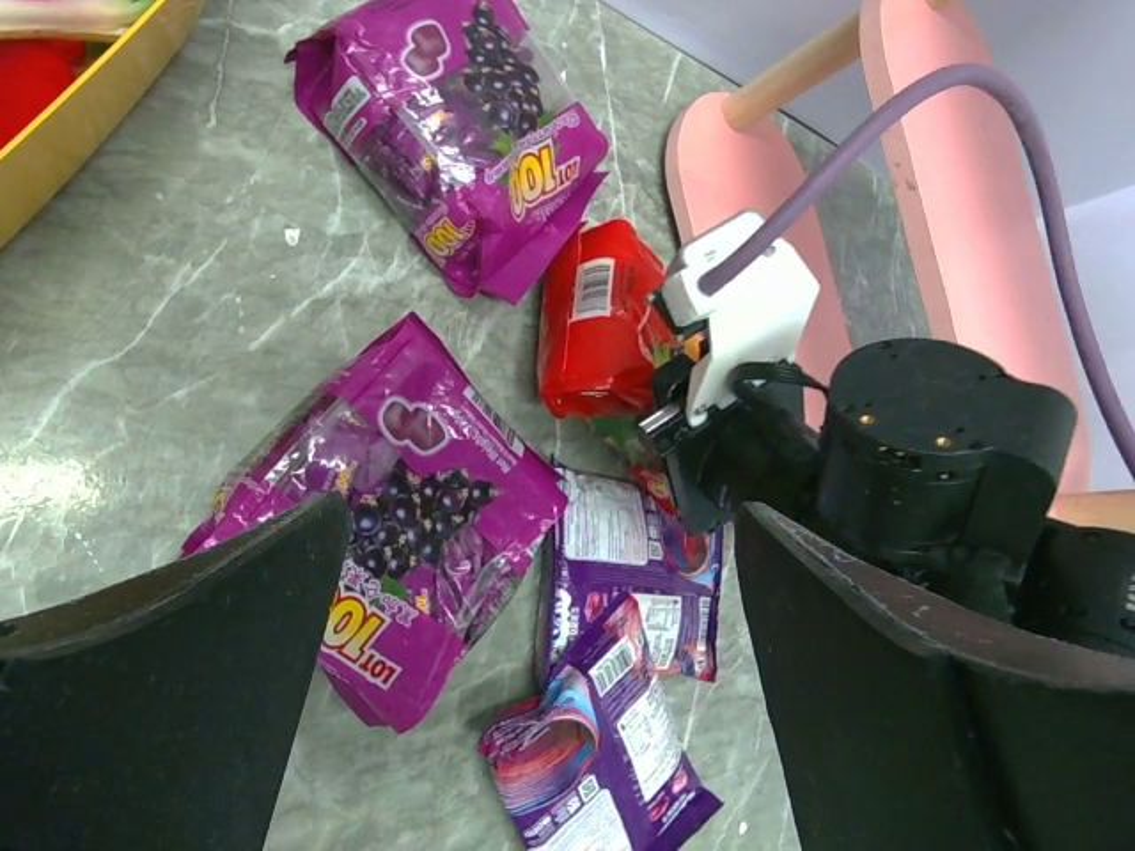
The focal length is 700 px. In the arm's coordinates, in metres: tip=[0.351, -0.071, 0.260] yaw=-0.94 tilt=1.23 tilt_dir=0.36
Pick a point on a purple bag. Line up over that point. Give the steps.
Purple bag: pixel (438, 96)
Where the gripper would land: (256, 563)
Offset right in the image ~ 0.043 m
Offset up in the image ~ 0.240 m
Image right, in the arm's axes = (cos(yaw), sin(yaw)) = (cos(-0.94), sin(-0.94)) = (0.590, -0.808)
Image up, in the arm's axes = (-sin(yaw), cos(yaw)) = (0.808, 0.590)
Move = offset right * image right + offset up * image up = 0.043 * (0.590, -0.808) + 0.240 * (0.808, 0.590) = (0.219, 0.107) m
Target = tip + move = (0.351, -0.071) + (0.219, 0.107) = (0.570, 0.036) m
Length of the move = sqrt(0.219**2 + 0.107**2) = 0.244 m
Lined up already (within 0.02 m)? 0.244 >= 0.02, so no
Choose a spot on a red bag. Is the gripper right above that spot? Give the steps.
Red bag: pixel (605, 337)
Where the gripper would land: (256, 563)
Offset right in the image ~ 0.154 m
Offset up in the image ~ 0.131 m
Image right, in the arm's axes = (cos(yaw), sin(yaw)) = (cos(-0.94), sin(-0.94)) = (0.590, -0.808)
Image up, in the arm's axes = (-sin(yaw), cos(yaw)) = (0.808, 0.590)
Move = offset right * image right + offset up * image up = 0.154 * (0.590, -0.808) + 0.131 * (0.808, 0.590) = (0.197, -0.047) m
Target = tip + move = (0.351, -0.071) + (0.197, -0.047) = (0.548, -0.118) m
Length of the move = sqrt(0.197**2 + (-0.047)**2) = 0.203 m
Lined up (within 0.02 m)? 0.203 >= 0.02, so no
